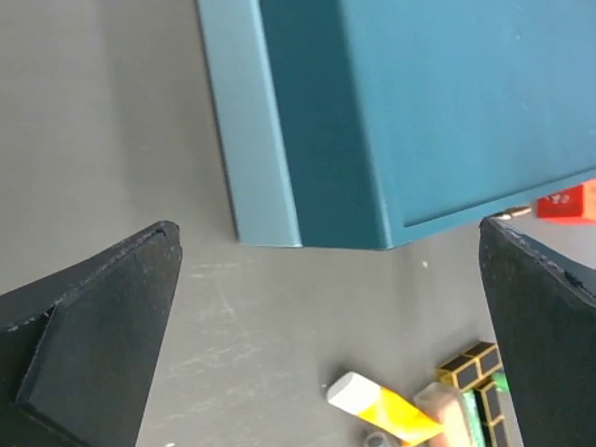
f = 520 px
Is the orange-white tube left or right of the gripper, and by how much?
right: 2.2 centimetres
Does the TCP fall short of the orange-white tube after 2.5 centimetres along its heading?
yep
